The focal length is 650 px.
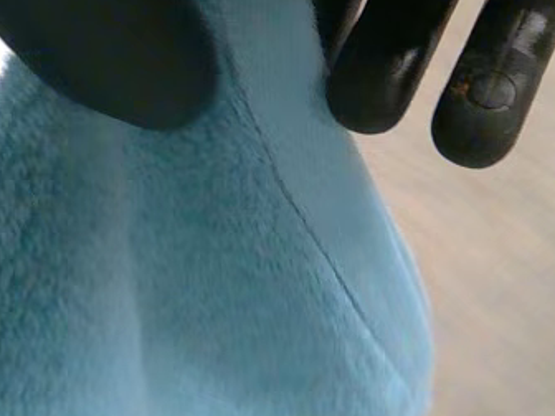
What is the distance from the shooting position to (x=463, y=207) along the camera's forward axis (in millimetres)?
615

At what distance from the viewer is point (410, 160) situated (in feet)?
2.144

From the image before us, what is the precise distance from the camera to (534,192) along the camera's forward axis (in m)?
0.588

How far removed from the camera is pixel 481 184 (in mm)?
612

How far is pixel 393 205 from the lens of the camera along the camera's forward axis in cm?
64.7

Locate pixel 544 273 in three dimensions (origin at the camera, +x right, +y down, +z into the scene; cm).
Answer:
(22.9, 5.5, 56.5)

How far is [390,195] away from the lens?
65.2 centimetres

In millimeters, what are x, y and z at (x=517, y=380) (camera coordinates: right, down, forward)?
(199, 142, 552)

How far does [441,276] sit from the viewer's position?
606 millimetres

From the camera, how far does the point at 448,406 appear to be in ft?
1.874

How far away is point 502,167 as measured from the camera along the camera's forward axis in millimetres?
607
